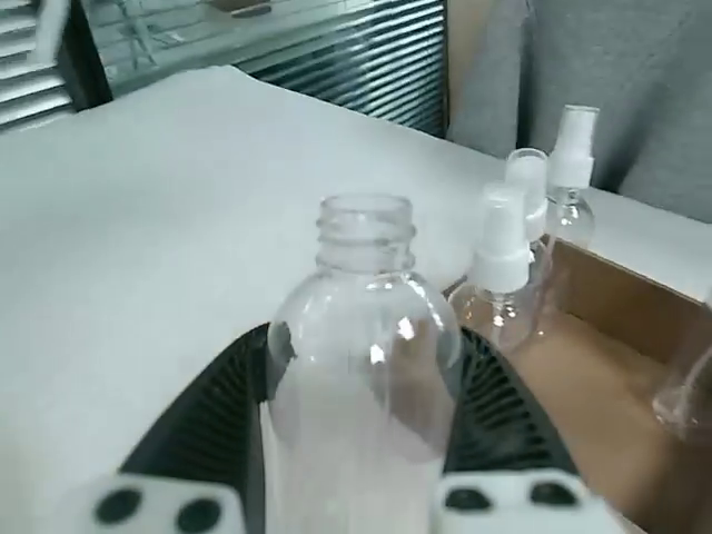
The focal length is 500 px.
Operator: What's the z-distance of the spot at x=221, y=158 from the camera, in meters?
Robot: 0.569 meters
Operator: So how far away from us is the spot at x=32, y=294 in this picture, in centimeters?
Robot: 37.8 centimeters
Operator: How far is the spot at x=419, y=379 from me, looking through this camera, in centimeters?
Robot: 11.1 centimeters
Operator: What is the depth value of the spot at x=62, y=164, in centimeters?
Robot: 54.3 centimeters
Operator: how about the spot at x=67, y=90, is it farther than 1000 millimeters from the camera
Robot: No
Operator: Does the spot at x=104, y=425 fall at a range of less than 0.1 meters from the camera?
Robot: No
